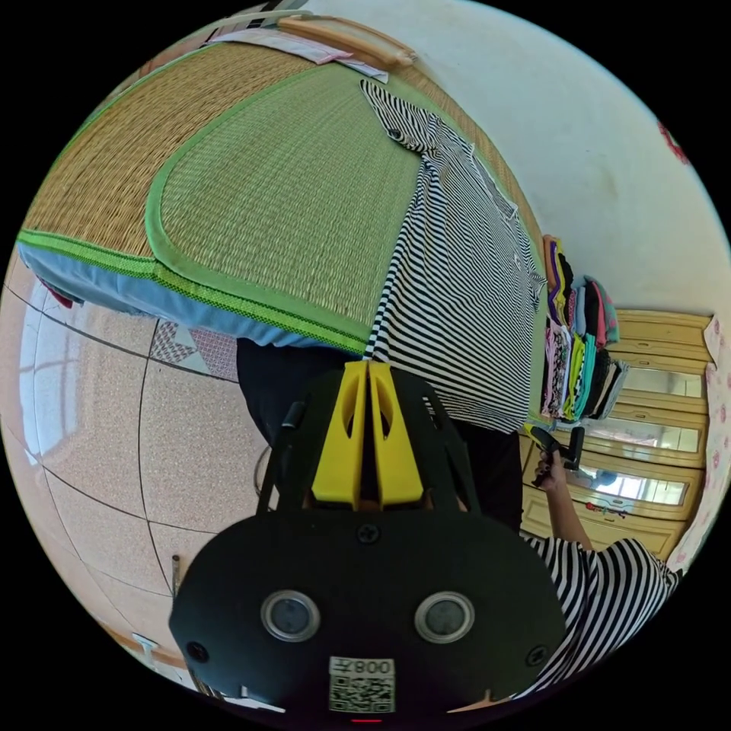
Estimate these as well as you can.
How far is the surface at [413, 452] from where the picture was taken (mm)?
approx. 74 millimetres

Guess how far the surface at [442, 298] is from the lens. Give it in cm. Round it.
approx. 27 centimetres

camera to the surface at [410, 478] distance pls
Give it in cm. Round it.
approx. 7 centimetres

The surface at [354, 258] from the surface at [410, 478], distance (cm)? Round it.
approx. 19 centimetres

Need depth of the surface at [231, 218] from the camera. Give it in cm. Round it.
approx. 12 centimetres

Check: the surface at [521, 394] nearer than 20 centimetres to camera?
nope

